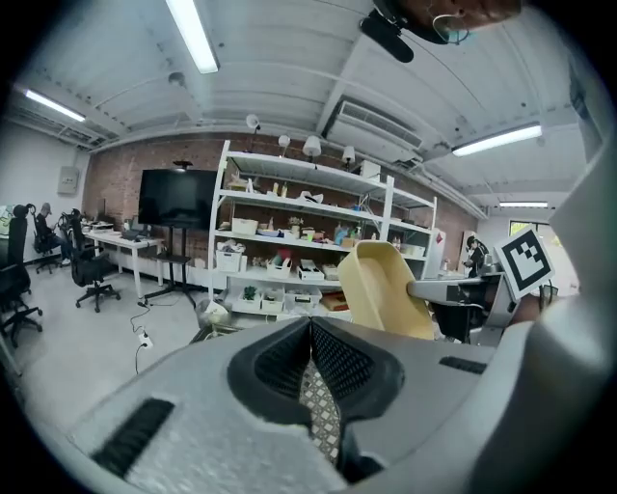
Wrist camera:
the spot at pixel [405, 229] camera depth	7.3 feet
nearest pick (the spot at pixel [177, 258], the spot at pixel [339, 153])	The spot at pixel [177, 258]
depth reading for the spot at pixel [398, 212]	8.0 feet
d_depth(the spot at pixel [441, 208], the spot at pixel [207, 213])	4.0 feet
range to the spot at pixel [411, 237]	7.6 feet
